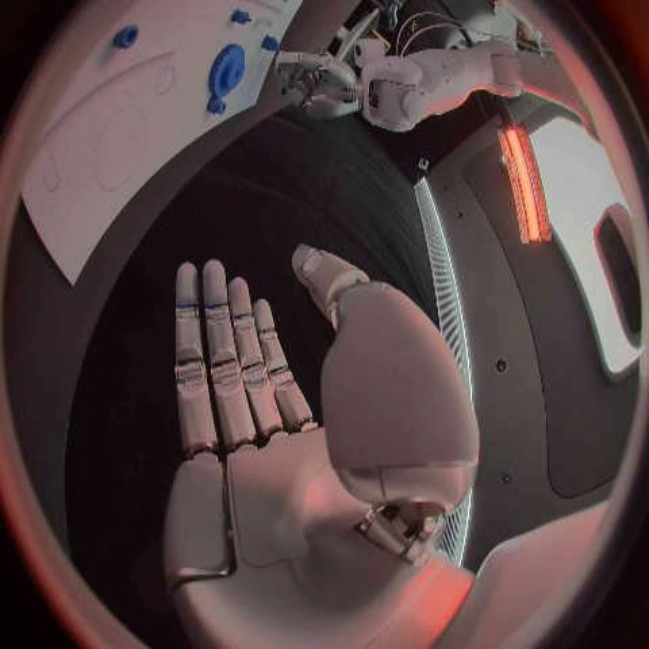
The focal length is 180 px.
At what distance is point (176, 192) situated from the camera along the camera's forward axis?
20.2 centimetres

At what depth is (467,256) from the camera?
4.340ft

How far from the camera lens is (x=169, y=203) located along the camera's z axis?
195 millimetres

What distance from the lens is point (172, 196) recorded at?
0.20 metres

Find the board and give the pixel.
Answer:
(122,150)
